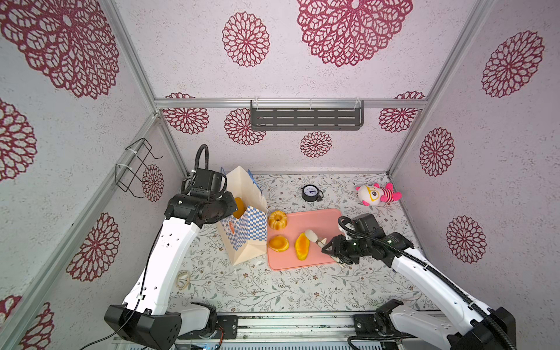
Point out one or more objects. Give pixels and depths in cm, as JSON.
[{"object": "round yellow tart bread", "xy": [279, 243], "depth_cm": 90.7}, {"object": "black alarm clock", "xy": [310, 193], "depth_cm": 111.5}, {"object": "beige rubber band loop", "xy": [181, 271], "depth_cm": 85.6}]
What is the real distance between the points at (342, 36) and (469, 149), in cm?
60.3
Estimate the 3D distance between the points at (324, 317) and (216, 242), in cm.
53.1
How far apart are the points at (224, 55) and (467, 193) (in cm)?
103.4
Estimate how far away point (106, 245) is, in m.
0.711
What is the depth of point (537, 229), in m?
0.572
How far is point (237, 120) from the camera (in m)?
1.032
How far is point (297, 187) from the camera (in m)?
1.180
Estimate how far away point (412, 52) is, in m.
0.819
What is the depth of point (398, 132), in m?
1.095
